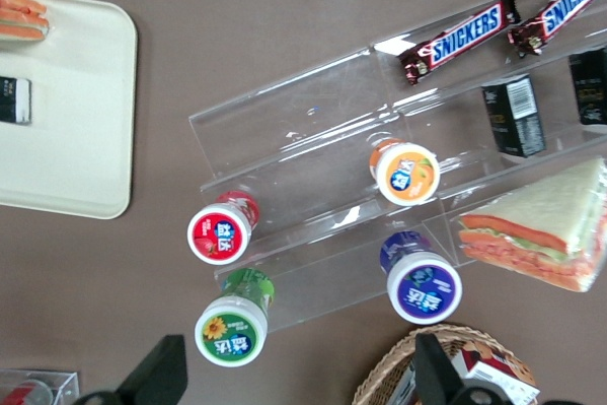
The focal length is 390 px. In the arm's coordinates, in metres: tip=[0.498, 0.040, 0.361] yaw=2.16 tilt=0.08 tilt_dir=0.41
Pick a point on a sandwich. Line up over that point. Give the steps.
Sandwich: at (550, 228)
Going straight down, the gripper lands at: (326, 186)
Gap right in the picture: about 0.170 m
Gap up in the picture: about 0.004 m
Picture right, in the arm's axes = (cos(yaw), sin(yaw)) = (cos(2.16), sin(2.16)) = (-0.556, 0.831)
Picture up, in the arm's axes = (-sin(yaw), cos(yaw)) = (-0.831, -0.556)
Move = gap right * picture right + gap up * picture up = 0.170 * (-0.556, 0.831) + 0.004 * (-0.831, -0.556) = (-0.098, 0.139) m
Target = tip + move = (0.498, 0.040) + (-0.098, 0.139) = (0.400, 0.179) m
Distance to move = sqrt((-0.098)^2 + 0.139^2) = 0.170 m
Lined up to begin with (within 0.02 m)? 0.170 >= 0.02, so no
